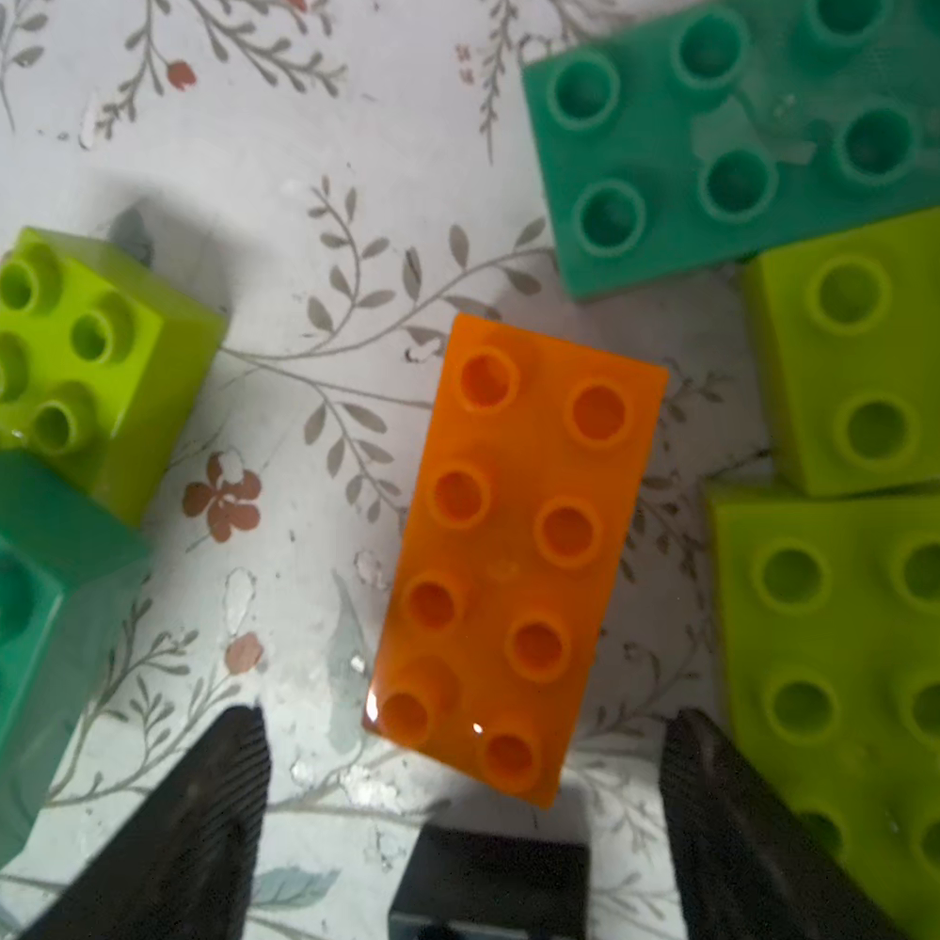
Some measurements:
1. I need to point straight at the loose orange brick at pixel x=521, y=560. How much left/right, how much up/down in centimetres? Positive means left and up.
-0.8, +2.6
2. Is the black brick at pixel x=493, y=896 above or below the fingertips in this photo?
below
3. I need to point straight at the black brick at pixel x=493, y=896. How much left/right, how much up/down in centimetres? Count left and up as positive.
-0.4, -2.7
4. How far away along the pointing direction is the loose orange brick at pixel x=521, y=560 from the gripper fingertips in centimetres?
0.9
